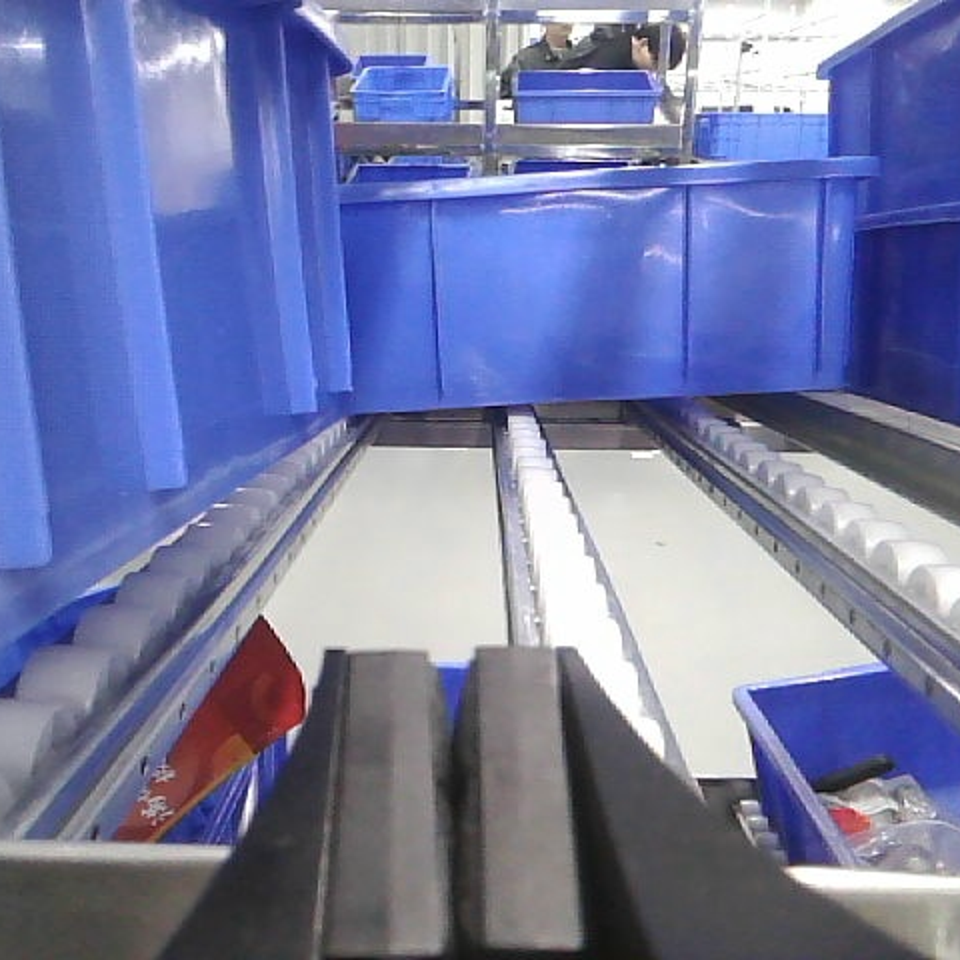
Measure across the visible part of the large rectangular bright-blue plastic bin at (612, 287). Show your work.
True span ≈ 16.7 cm
Edges: (606, 170), (618, 397)
Apparent span = √((618 − 606)² + (397 − 170)²) = 227 px
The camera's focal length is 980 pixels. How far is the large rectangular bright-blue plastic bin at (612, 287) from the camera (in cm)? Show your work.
Depth = focal length × true span / apparent span = 980 × 16.7 / 227 = 72.1 cm
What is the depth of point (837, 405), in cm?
71.9
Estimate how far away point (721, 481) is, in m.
0.607
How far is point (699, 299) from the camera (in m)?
0.730
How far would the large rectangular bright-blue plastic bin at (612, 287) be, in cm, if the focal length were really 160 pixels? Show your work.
Depth = focal length × true span / apparent span = 160 × 16.7 / 227 = 11.8 cm
